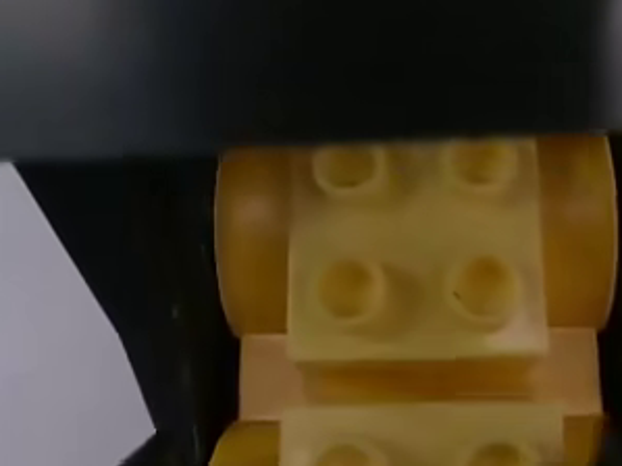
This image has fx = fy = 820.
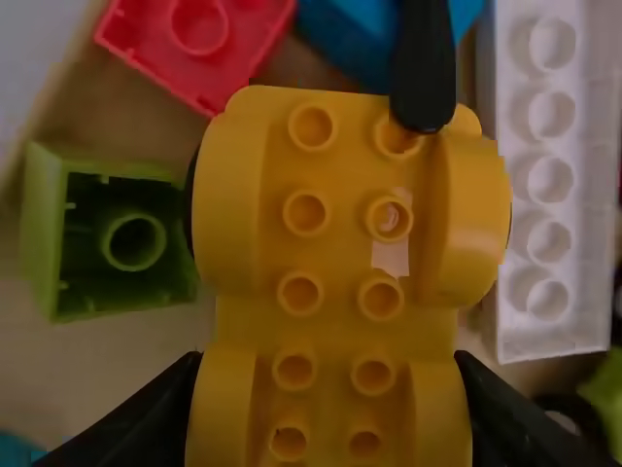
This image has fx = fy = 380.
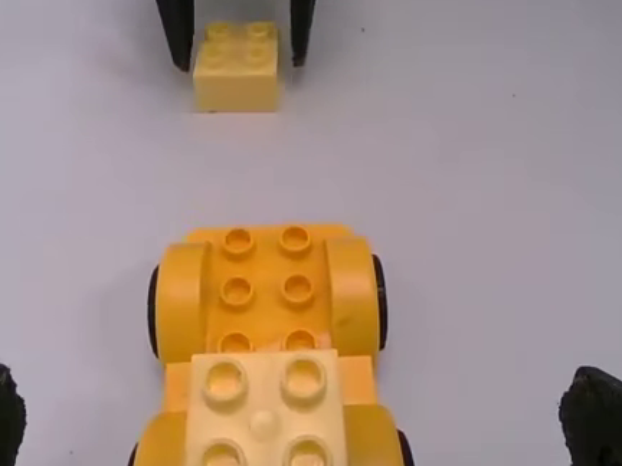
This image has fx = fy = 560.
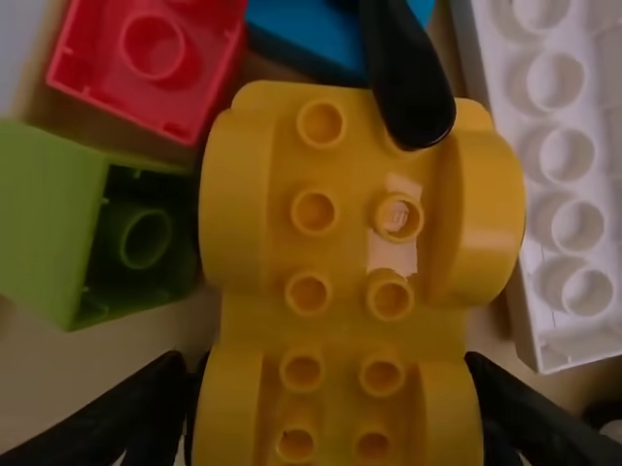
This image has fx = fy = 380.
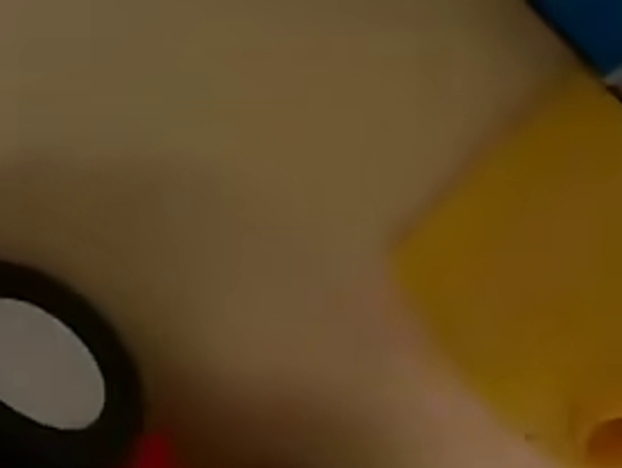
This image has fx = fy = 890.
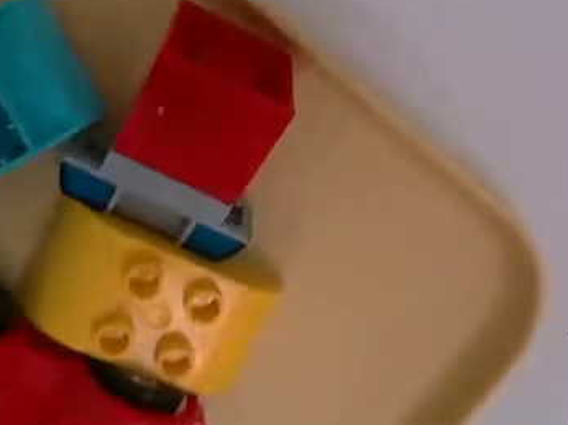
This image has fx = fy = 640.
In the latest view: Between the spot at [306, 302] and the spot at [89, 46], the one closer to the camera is the spot at [89, 46].
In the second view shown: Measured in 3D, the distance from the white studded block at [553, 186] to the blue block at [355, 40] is 6.3 cm.
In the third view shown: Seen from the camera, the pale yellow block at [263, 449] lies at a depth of 11.2 cm.
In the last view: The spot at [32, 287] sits 16.5 cm from the camera.
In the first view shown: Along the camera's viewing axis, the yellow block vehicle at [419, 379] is 10.0 cm out.
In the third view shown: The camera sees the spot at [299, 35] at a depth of 21.5 cm.
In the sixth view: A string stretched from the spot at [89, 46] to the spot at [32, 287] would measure 6.4 cm.
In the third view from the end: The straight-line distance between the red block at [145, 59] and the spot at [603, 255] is 11.3 cm.
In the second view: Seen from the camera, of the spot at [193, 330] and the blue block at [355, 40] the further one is the spot at [193, 330].
